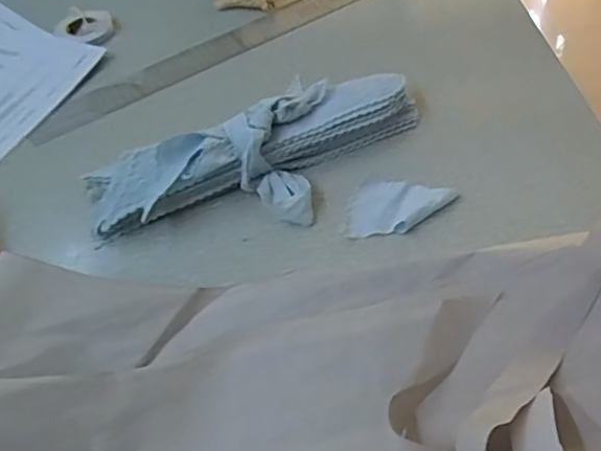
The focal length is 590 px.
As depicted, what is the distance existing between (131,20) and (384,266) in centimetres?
52.5

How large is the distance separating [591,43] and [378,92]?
85.86 inches

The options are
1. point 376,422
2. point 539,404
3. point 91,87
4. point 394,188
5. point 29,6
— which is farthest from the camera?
point 29,6

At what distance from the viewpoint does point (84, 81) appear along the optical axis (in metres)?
0.751

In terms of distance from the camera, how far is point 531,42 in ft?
3.061

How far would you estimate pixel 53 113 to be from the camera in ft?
2.398

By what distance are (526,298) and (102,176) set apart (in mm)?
425

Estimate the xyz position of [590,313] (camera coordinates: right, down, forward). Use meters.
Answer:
(0.239, 0.073, 0.461)

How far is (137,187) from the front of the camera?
0.595 meters

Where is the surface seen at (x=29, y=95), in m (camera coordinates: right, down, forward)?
(-0.322, -0.159, 0.776)

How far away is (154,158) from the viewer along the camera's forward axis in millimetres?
604

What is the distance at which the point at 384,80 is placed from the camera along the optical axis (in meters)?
0.649

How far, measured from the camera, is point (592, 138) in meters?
0.967

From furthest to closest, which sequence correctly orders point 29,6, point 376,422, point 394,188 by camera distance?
point 29,6 → point 394,188 → point 376,422

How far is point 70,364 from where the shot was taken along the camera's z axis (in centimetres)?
50.6

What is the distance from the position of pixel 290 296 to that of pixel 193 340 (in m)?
0.086

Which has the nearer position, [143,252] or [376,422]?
[376,422]

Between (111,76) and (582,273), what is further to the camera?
(111,76)

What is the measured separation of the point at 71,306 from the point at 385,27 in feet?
1.870

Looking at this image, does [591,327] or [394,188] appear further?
[394,188]

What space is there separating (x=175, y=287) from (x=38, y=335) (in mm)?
108

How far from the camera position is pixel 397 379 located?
0.465m

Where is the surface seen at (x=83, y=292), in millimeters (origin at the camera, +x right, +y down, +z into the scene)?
(-178, 55, 535)
